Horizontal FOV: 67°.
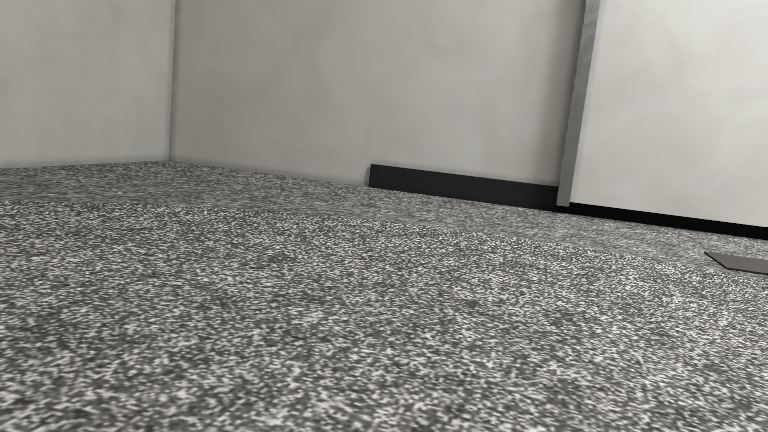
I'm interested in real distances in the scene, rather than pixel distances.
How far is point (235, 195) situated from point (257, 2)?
1.220 meters

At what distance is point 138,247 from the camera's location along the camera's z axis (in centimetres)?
119.6

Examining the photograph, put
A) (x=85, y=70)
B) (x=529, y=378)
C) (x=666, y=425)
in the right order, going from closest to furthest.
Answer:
1. (x=666, y=425)
2. (x=529, y=378)
3. (x=85, y=70)

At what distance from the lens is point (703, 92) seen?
2.258m

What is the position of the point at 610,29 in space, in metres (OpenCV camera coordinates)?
(0.897, -0.738, 2.319)

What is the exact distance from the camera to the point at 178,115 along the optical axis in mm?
3000

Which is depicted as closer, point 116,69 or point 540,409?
point 540,409

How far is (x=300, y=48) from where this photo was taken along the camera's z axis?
2780mm

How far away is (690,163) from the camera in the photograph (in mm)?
2301

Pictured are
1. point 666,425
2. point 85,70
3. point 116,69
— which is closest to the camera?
point 666,425

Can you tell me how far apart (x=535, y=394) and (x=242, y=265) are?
2.119 ft

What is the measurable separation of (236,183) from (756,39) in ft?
6.794

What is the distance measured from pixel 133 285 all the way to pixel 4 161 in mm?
1556

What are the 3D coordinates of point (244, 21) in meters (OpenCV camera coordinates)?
(-0.676, -0.943, 2.840)

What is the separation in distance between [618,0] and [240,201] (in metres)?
1.647

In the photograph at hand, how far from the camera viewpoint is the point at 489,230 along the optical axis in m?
1.868

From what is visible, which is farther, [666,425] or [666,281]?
[666,281]

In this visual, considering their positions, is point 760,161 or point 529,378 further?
point 760,161

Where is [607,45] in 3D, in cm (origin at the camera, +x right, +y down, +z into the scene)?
(88.9, -67.8, 232.9)

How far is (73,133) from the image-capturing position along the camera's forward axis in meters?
2.416

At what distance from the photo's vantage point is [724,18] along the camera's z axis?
7.249 ft

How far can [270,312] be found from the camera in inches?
35.04

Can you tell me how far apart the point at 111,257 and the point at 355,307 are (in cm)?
49.3
